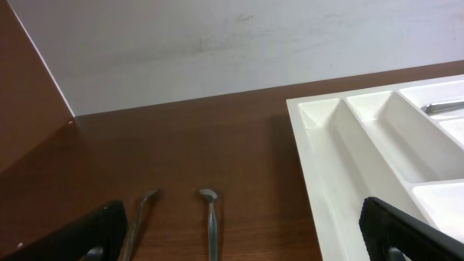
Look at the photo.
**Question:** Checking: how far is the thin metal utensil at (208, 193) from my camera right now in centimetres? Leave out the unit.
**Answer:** 33.4

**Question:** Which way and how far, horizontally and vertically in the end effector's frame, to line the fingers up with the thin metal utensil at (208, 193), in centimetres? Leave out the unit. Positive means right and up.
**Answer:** [-5.0, -15.8]

